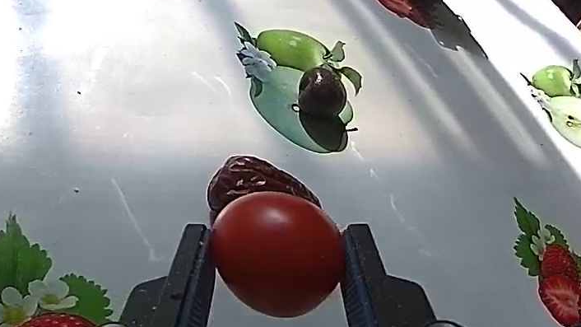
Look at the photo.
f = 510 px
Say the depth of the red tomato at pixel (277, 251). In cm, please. Approx. 10.8 cm.
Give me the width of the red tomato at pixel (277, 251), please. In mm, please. Approx. 31 mm.
